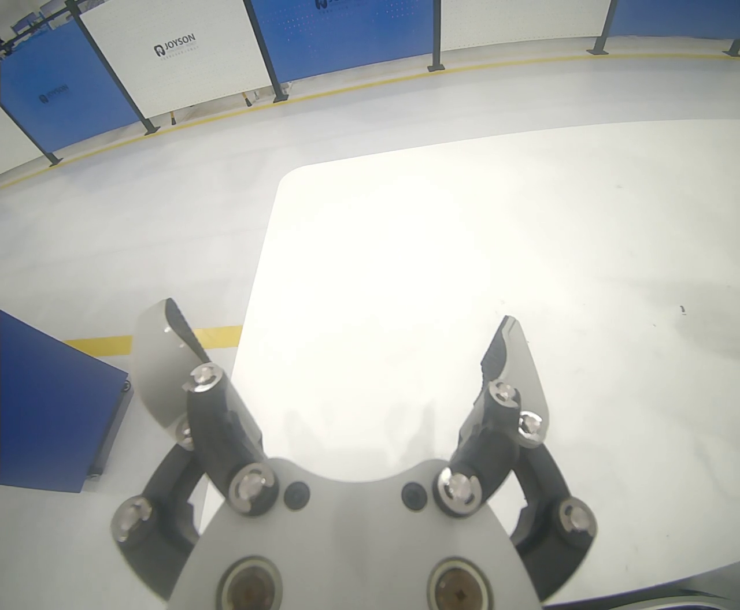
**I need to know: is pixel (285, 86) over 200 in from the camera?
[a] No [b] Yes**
a

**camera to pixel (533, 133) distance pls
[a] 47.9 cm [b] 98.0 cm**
a

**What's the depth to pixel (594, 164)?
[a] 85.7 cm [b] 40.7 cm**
b

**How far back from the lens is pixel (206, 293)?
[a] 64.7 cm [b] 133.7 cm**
b

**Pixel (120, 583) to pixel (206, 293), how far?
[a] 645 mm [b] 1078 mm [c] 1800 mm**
b

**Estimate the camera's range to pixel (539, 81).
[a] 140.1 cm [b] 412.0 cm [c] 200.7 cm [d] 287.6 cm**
c

